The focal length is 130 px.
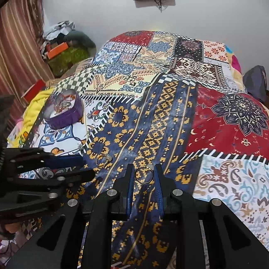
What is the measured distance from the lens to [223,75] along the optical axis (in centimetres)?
38.2

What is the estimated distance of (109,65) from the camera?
34.3 cm

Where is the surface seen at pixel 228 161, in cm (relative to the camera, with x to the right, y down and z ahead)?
(10.0, 2.8, 10.7)

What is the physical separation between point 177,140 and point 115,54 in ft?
1.90

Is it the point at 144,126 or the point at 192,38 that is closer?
the point at 144,126

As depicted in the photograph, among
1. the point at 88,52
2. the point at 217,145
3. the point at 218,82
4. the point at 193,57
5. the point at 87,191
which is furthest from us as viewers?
the point at 88,52

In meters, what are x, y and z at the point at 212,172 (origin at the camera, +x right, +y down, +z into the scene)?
(0.077, 0.038, 0.105)

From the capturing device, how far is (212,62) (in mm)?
430

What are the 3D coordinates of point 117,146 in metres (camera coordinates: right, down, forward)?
(-0.026, 0.018, 0.196)

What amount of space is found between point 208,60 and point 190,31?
2.929ft

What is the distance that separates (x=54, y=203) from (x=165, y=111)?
0.667ft

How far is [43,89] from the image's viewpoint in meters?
1.00

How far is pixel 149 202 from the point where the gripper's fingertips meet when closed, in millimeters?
39

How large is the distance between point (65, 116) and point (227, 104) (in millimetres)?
307

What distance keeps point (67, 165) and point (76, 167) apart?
18mm

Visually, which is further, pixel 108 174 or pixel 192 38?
pixel 192 38

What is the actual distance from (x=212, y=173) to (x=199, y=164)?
19mm

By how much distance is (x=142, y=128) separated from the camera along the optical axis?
21.4cm

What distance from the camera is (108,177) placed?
167 mm

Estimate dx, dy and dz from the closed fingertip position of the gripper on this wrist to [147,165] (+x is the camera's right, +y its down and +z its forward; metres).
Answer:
(0.009, 0.004, 0.045)

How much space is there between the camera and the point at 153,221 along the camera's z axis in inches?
4.24

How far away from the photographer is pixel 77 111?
0.24 meters

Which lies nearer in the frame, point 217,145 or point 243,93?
point 217,145

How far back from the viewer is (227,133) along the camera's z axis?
130mm

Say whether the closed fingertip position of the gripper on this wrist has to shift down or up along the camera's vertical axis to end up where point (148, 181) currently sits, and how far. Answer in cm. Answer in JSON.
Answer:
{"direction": "down", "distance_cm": 2.3}

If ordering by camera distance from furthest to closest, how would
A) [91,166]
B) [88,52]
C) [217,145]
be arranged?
[88,52] > [91,166] > [217,145]

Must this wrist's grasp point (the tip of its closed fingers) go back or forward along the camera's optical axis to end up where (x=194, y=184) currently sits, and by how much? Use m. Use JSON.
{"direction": "back", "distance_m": 0.023}
